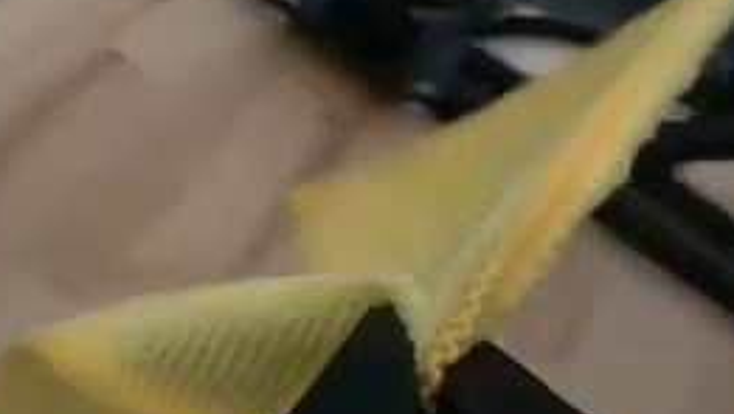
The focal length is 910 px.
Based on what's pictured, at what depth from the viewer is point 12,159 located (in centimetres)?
44.7

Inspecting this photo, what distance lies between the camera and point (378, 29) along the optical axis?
23.06 inches

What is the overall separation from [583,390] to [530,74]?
23.9 centimetres

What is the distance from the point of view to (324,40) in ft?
1.974

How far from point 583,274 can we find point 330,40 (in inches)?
8.71

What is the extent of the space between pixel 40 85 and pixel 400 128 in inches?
8.79

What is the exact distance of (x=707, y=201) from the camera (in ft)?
2.097

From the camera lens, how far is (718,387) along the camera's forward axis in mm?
566

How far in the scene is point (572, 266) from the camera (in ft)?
1.884

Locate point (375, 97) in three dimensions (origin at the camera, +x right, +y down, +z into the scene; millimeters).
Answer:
(5, -72, 596)

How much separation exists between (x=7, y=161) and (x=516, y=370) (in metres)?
0.407

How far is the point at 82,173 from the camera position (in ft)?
1.513

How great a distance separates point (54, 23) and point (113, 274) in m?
0.168

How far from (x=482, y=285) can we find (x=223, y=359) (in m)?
0.038

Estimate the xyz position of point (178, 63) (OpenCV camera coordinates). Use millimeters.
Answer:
(-112, -85, 537)

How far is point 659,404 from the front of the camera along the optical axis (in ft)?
1.757

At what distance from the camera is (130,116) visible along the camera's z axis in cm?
49.7

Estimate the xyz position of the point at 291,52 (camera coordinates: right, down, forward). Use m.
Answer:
(-0.050, -0.100, 0.587)
